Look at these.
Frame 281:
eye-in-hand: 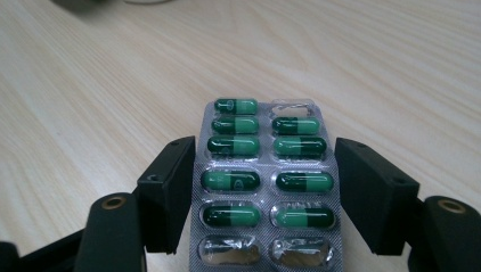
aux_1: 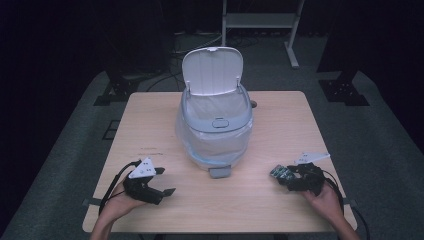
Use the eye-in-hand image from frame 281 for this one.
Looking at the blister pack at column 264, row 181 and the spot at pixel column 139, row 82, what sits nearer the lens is the blister pack at column 264, row 181.
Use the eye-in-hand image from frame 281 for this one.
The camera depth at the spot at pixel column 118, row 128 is 6in.
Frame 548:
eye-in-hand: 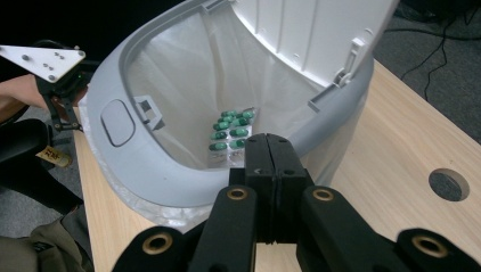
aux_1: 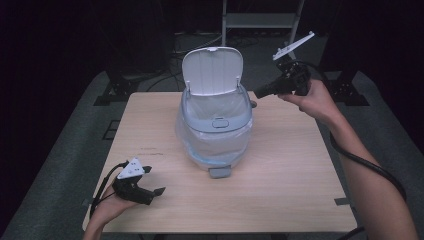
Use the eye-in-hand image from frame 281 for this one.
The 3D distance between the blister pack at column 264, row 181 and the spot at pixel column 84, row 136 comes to 4in.
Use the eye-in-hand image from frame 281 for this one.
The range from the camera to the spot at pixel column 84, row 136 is 5in.
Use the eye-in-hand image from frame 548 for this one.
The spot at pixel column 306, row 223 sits 3in from the camera.
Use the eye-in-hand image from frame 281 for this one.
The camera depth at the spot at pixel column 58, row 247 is 2in.
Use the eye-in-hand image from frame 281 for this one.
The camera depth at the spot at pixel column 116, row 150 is 5in.
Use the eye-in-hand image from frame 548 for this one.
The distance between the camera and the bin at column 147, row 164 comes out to 6in.
